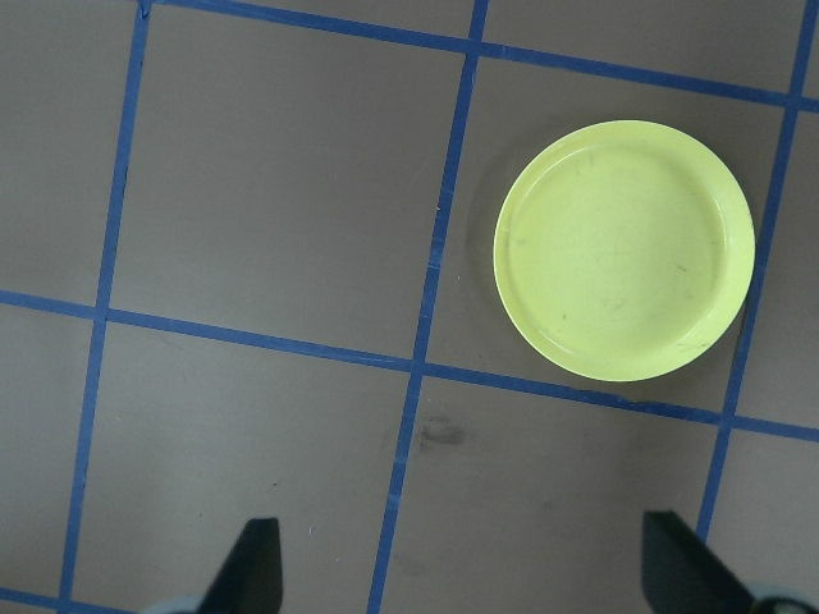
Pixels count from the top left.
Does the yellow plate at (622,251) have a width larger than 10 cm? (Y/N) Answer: Y
